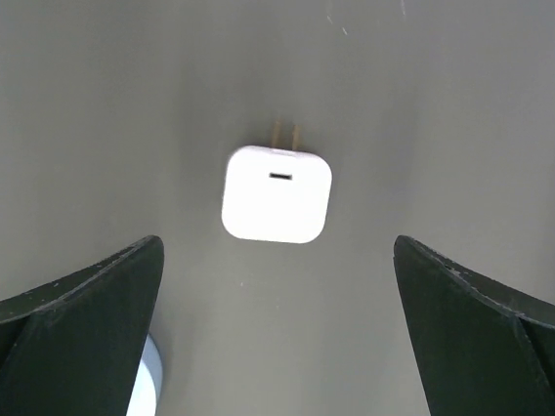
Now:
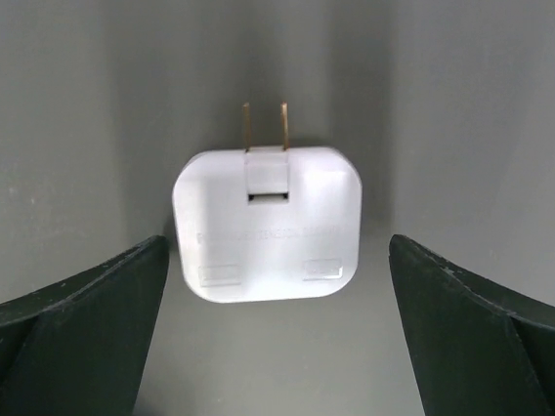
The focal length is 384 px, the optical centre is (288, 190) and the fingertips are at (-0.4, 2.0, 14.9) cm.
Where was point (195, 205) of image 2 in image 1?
[239, 175]
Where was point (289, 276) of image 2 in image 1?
[285, 227]
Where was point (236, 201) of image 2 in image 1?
[263, 177]
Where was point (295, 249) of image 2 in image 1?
[291, 211]
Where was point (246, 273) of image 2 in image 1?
[260, 223]
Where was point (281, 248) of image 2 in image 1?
[283, 209]
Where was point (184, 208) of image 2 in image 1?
[232, 176]
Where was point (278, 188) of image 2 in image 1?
[287, 173]
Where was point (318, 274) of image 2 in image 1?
[301, 229]
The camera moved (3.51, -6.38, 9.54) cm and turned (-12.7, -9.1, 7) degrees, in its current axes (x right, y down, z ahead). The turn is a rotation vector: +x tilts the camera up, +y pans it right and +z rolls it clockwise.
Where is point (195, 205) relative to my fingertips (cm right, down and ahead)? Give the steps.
Same point in image 1: (239, 175)
Lens distortion: small
Without the rotation = (239, 175) rotated by (12.7, 9.1, -7) degrees = (293, 91)
Shift in y = 91 − 205 = -114 px
Pixels from centre = 91 − 190 = -99 px
Depth = (focal length × move down − pixels from centre × move ahead) ÷ shift = (384 × (-6.38) − (-99) × 9.54) ÷ (-114) = (-2449.92 − (-944.46)) ÷ (-114) = -1505.46 ÷ (-114) = 13.2 cm
Right of the camera = (x − centre x) × depth ÷ focal length = (195 − 288) × 13.2 ÷ 384 = -3.2 cm
Down from the camera = (y − centre y) × depth ÷ focal length = (205 − 190) × 13.2 ÷ 384 = 0.5 cm
Offset = (right, down, depth) − fingertips = (-3.2, 0.5, 13.2) − (-0.4, 2.0, 14.9) = (-2.8, -1.5, -1.7) cm
Would closing now pinch that exact spot? no
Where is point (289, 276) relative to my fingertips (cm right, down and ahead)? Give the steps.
Same point in image 1: (285, 227)
Lens distortion: small
Without the rotation = (285, 227) rotated by (12.7, 9.1, -7) degrees = (346, 138)
Shift in y = 138 − 276 = -138 px
Pixels from centre = 138 − 190 = -52 px
Depth = (focal length × move down − pixels from centre × move ahead) ÷ shift = (384 × (-6.38) − (-52) × 9.54) ÷ (-138) = (-2449.92 − (-496.08)) ÷ (-138) = -1953.84 ÷ (-138) = 14.2 cm
Right of the camera = (x − centre x) × depth ÷ focal length = (289 − 288) × 14.2 ÷ 384 = 0.0 cm
Down from the camera = (y − centre y) × depth ÷ focal length = (276 − 190) × 14.2 ÷ 384 = 3.2 cm
Offset = (right, down, depth) − fingertips = (0.0, 3.2, 14.2) − (-0.4, 2.0, 14.9) = (0.4, 1.2, -0.7) cm
Would closing now pinch that exact spot? yes
